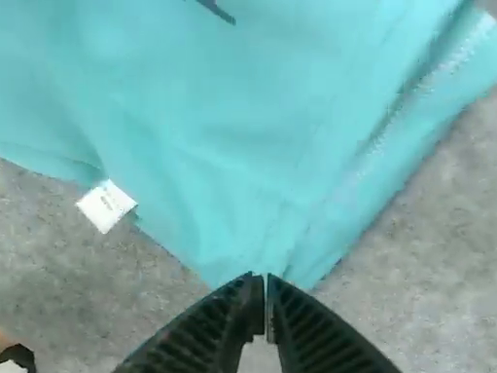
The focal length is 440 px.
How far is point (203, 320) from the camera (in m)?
0.109
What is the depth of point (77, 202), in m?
0.190
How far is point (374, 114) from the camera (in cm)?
16.4
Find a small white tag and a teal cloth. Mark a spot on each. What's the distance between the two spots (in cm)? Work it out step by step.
Small white tag: at (105, 205), depth ~ 19.0 cm
Teal cloth: at (261, 136), depth ~ 17.0 cm
Difference across the image ~ 7.3 cm
Depth difference = 19.0 - 17.0 = 2.0 cm
Straight-line distance = sqrt(difference across the image**2 + depth difference**2) = sqrt(7.3**2 + 2.0**2) = 7.6 cm
